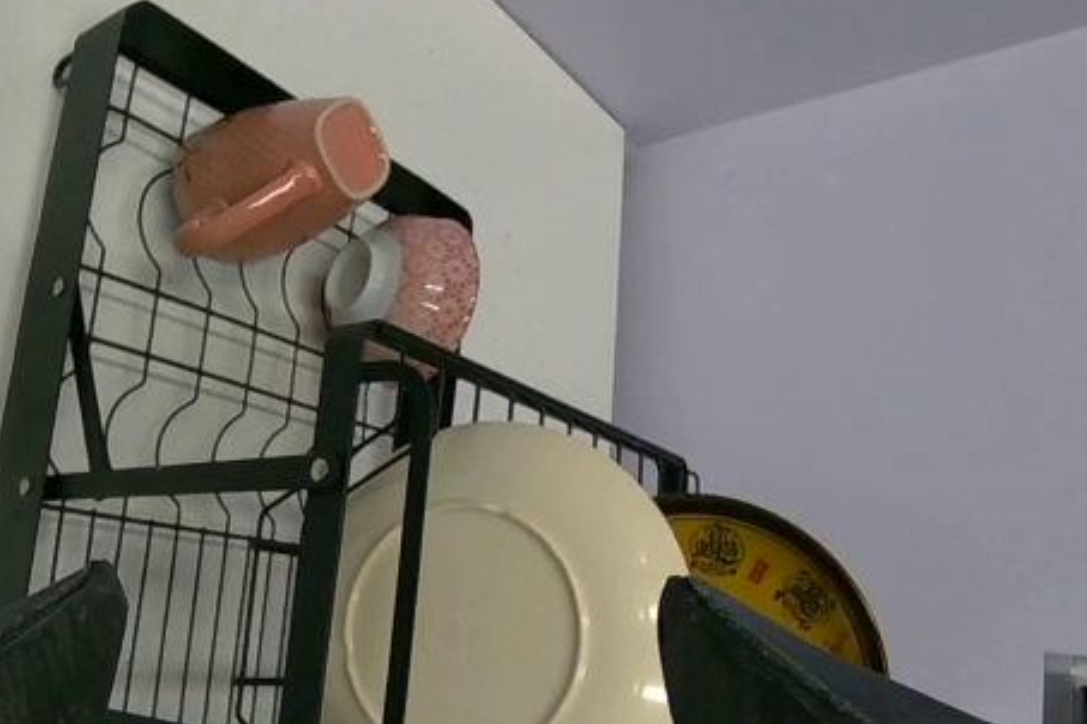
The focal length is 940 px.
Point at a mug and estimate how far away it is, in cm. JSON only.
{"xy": [272, 173], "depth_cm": 48.4}
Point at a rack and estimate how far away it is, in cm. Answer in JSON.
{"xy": [193, 435], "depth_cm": 54.8}
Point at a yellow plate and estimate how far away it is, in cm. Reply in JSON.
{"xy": [742, 545], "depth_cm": 38.8}
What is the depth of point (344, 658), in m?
0.330
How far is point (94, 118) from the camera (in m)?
0.449
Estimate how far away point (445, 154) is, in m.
0.770
